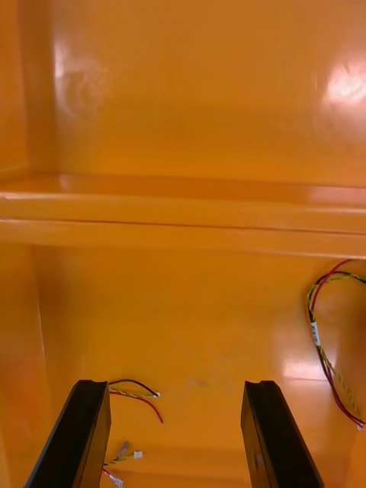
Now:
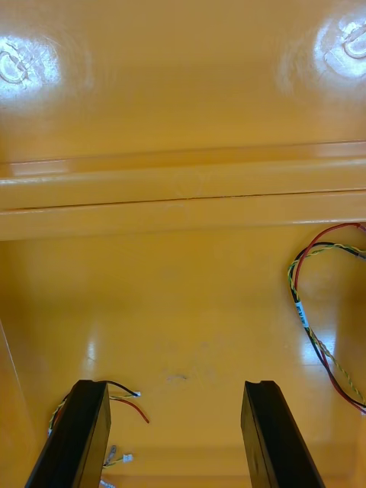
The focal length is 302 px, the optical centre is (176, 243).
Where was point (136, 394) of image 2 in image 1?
[156, 394]
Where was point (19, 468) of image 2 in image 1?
[38, 456]
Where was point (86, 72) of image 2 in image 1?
[154, 105]
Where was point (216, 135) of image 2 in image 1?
[260, 171]
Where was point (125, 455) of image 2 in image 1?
[136, 452]
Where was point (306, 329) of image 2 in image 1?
[318, 347]
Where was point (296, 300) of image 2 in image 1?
[312, 320]
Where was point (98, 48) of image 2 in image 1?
[168, 87]
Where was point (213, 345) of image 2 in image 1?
[232, 355]
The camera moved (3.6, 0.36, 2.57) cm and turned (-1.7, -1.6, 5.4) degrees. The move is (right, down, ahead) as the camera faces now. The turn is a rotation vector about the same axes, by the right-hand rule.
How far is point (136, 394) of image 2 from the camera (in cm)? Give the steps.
In image 1: (156, 394)
Lens distortion: small
Corrected for the turn = (156, 394) rotated by (1.7, 1.6, -5.4) degrees = (178, 384)
Disparity in x = 178 - 136 = 42 px
Pixels from centre = 178 - 176 = 2 px
Depth = (focal length * move right - pixels from centre * move ahead) / disparity = (302 * 3.6 - 2 * 2.57) / 42 = (1087.2 - 5.14) / 42 = 1082.06 / 42 = 25.8 cm
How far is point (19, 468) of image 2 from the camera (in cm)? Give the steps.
In image 1: (38, 456)
Lens distortion: small
Corrected for the turn = (38, 456) rotated by (1.7, 1.6, -5.4) degrees = (70, 452)
Disparity in x = 70 - 19 = 51 px
Pixels from centre = 70 - 176 = -106 px
Depth = (focal length * move right - pixels from centre * move ahead) / disparity = (302 * 3.6 - (-106) * 2.57) / 51 = (1087.2 - (-272.42)) / 51 = 1359.62 / 51 = 26.7 cm
